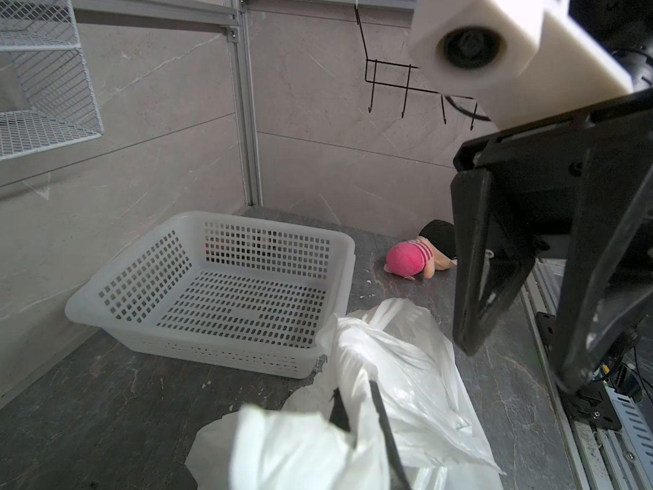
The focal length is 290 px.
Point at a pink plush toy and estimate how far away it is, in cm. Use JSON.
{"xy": [406, 258], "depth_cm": 61.5}
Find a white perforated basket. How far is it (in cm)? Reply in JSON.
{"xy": [214, 284], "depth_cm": 56.2}
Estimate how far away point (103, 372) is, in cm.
41.1
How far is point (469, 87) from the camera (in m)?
0.11
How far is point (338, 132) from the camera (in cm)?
73.9
